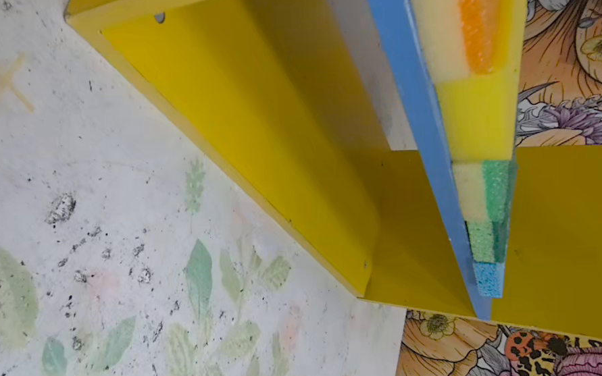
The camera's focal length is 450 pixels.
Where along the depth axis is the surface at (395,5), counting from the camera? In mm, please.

170 mm.

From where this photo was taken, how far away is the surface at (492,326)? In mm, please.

903 mm.

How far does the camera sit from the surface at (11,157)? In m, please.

0.175 m.

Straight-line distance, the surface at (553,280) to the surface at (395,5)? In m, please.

0.470 m.

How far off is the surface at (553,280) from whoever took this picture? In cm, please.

55.3 cm.

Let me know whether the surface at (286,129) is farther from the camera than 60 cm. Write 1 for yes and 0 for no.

0

